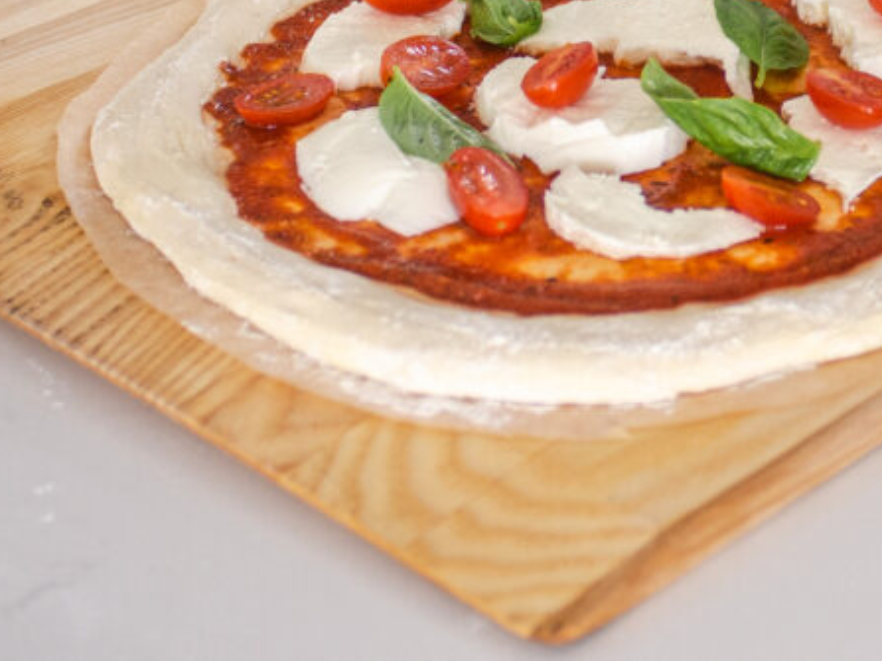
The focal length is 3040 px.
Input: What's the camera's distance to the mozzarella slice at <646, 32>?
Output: 97 cm.
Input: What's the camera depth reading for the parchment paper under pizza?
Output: 90 cm.
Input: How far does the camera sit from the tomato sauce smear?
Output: 85 cm.
